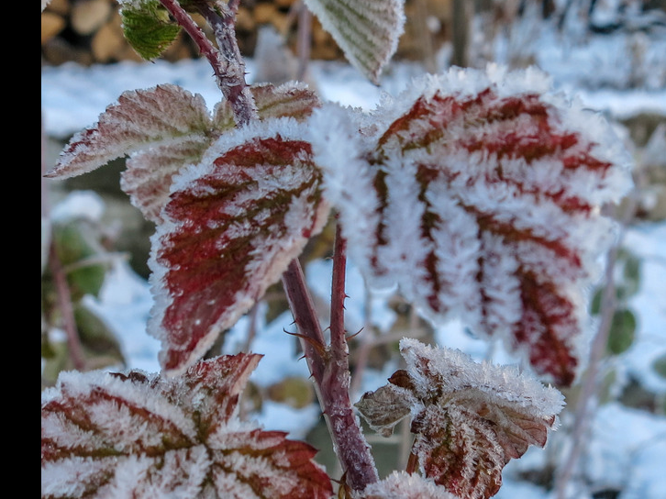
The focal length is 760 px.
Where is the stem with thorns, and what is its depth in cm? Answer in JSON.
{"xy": [332, 373], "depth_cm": 15.0}
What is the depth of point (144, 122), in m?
0.149
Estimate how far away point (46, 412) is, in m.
0.147
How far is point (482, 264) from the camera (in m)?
0.123
